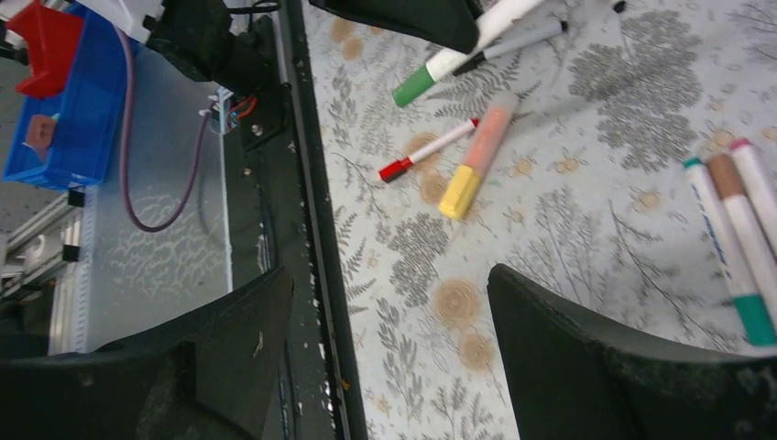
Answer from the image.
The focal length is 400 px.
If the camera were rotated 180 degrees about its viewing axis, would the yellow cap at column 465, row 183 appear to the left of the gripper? yes
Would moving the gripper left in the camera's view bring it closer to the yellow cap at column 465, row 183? no
